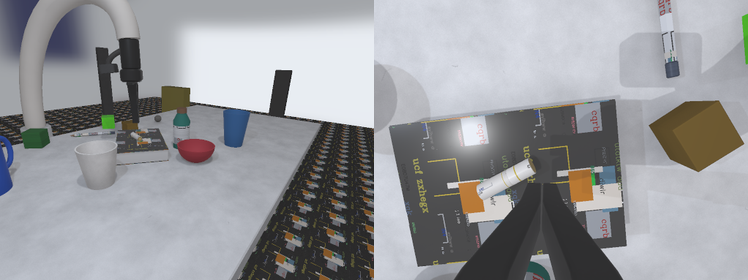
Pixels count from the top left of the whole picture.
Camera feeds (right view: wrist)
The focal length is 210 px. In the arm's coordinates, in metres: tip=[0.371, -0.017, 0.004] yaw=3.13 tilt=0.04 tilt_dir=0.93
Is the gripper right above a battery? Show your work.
Battery: pixel (505, 179)
Where the gripper would land: (543, 175)
Offset right in the picture ≈ -0.030 m
Offset up in the picture ≈ 0.002 m
Picture right, in the arm's axes = (cos(yaw), sin(yaw)) = (cos(3.13), sin(3.13)) = (-1.000, 0.012)
Picture up, in the arm's axes = (-sin(yaw), cos(yaw)) = (-0.012, -1.000)
Move = offset right · picture right + offset up · picture up = -0.030 · (-1.000, 0.012) + 0.002 · (-0.012, -1.000) = (0.030, -0.002) m
Goal = tip + move = (0.371, -0.017) + (0.030, -0.002) = (0.401, -0.019) m
Distance to move = √(0.030² + (-0.002)²) = 0.030 m
Lined up (within 0.02 m)? 0.030 ≥ 0.02, so no
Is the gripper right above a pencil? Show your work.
Pencil: pixel (667, 28)
Where the gripper would land: (543, 175)
Offset right in the picture ≈ 0.109 m
Offset up in the picture ≈ 0.133 m
Picture right, in the arm's axes = (cos(yaw), sin(yaw)) = (cos(3.13), sin(3.13)) = (-1.000, 0.012)
Picture up, in the arm's axes = (-sin(yaw), cos(yaw)) = (-0.012, -1.000)
Move = offset right · picture right + offset up · picture up = 0.109 · (-1.000, 0.012) + 0.133 · (-0.012, -1.000) = (-0.111, -0.132) m
Goal = tip + move = (0.371, -0.017) + (-0.111, -0.132) = (0.260, -0.149) m
Distance to move = √((-0.111)² + (-0.132)²) = 0.172 m
Lined up (within 0.02 m)? 0.172 ≥ 0.02, so no
